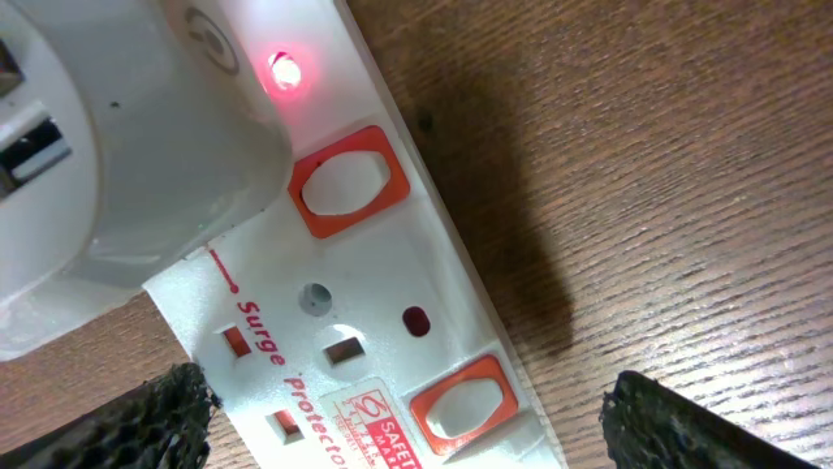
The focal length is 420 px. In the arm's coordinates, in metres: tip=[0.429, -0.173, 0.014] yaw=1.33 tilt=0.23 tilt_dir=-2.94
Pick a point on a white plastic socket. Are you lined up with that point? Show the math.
White plastic socket: pixel (391, 325)
Where the gripper would land: (412, 388)
Gap right in the picture ≈ -0.004 m
Gap up in the picture ≈ 0.017 m
Picture right, in the arm's axes = (cos(yaw), sin(yaw)) = (cos(1.33), sin(1.33)) = (0.238, 0.971)
Picture up, in the arm's axes = (-sin(yaw), cos(yaw)) = (-0.971, 0.238)
Move = gap right × picture right + gap up × picture up = -0.004 × (0.238, 0.971) + 0.017 × (-0.971, 0.238) = (-0.017, 0.000) m
Target = tip + move = (0.429, -0.173) + (-0.017, 0.000) = (0.412, -0.173) m
Distance to move = √((-0.017)² + 0.000²) = 0.017 m
Lined up (within 0.02 m)? 0.017 < 0.02, so yes
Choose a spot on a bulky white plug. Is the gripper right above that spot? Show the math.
Bulky white plug: pixel (104, 143)
Where the gripper would land: (412, 388)
Gap right in the picture ≈ -0.032 m
Gap up in the picture ≈ 0.054 m
Picture right, in the arm's axes = (cos(yaw), sin(yaw)) = (cos(1.33), sin(1.33)) = (0.238, 0.971)
Picture up, in the arm's axes = (-sin(yaw), cos(yaw)) = (-0.971, 0.238)
Move = gap right × picture right + gap up × picture up = -0.032 × (0.238, 0.971) + 0.054 × (-0.971, 0.238) = (-0.060, -0.018) m
Target = tip + move = (0.429, -0.173) + (-0.060, -0.018) = (0.369, -0.191) m
Distance to move = √((-0.060)² + (-0.018)²) = 0.063 m
Lined up (within 0.02 m)? 0.063 ≥ 0.02, so no
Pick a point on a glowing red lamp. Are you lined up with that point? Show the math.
Glowing red lamp: pixel (283, 69)
Where the gripper would land: (412, 388)
Gap right in the picture ≈ -0.023 m
Gap up in the picture ≈ 0.066 m
Picture right, in the arm's axes = (cos(yaw), sin(yaw)) = (cos(1.33), sin(1.33)) = (0.238, 0.971)
Picture up, in the arm's axes = (-sin(yaw), cos(yaw)) = (-0.971, 0.238)
Move = gap right × picture right + gap up × picture up = -0.023 × (0.238, 0.971) + 0.066 × (-0.971, 0.238) = (-0.070, -0.007) m
Target = tip + move = (0.429, -0.173) + (-0.070, -0.007) = (0.359, -0.180) m
Distance to move = √((-0.070)² + (-0.007)²) = 0.070 m
Lined up (within 0.02 m)? 0.070 ≥ 0.02, so no
